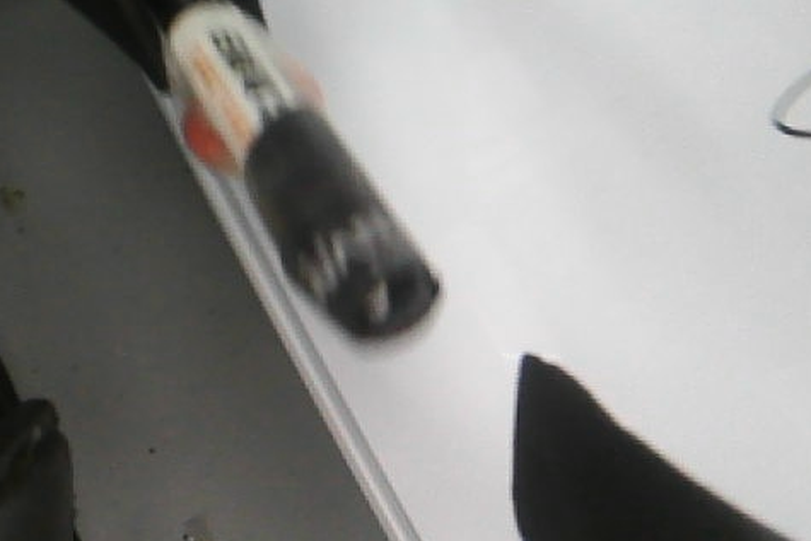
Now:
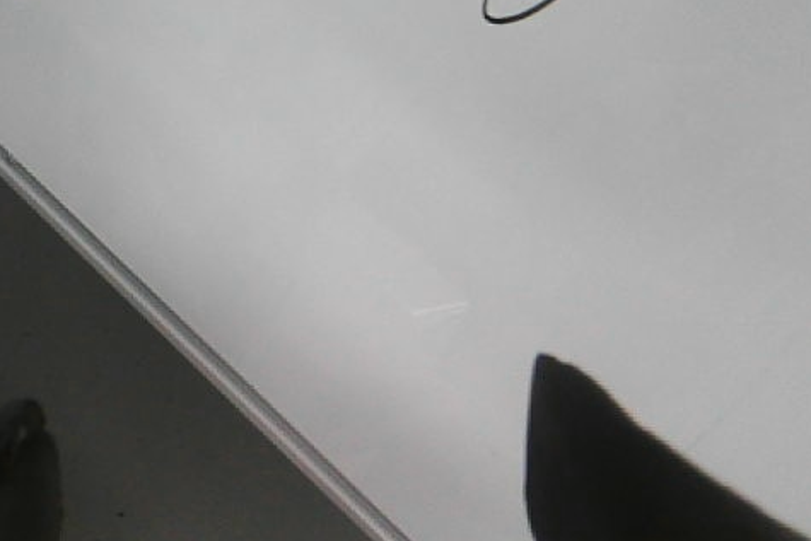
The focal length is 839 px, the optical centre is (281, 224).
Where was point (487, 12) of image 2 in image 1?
[778, 115]
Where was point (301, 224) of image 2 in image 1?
[465, 270]
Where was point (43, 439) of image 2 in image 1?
on the gripper
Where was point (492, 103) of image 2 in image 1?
[743, 219]
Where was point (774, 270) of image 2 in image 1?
out of view
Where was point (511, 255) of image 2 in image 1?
[701, 389]
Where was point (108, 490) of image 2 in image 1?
[147, 424]
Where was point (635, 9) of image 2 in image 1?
out of view
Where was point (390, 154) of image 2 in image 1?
[596, 233]
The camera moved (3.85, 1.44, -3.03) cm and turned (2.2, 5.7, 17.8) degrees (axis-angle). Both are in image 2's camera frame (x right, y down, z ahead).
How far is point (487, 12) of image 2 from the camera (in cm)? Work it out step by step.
Match in image 1: (778, 115)
Lens distortion: small
Corrected for the turn = (778, 115) rotated by (-2.2, -5.7, -17.8) degrees = (621, 26)
Disparity in x = 621 - 487 = 134 px
Pixels from centre = 621 - 281 = 340 px
Depth = (focal length * move right - pixels from centre * move ahead) / disparity = (839 * 3.85 - 340 * (-3.03)) / 134 = (3230.15 - (-1030.2)) / 134 = 4260.35 / 134 = 31.8 cm
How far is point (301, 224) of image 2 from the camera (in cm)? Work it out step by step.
Match in image 1: (465, 270)
Lens distortion: small
Corrected for the turn = (465, 270) rotated by (-2.2, -5.7, -17.8) degrees = (391, 256)
Disparity in x = 391 - 301 = 90 px
Pixels from centre = 391 - 281 = 110 px
Depth = (focal length * move right - pixels from centre * move ahead) / disparity = (839 * 3.85 - 110 * (-3.03)) / 90 = (3230.15 - (-333.3)) / 90 = 3563.45 / 90 = 39.6 cm
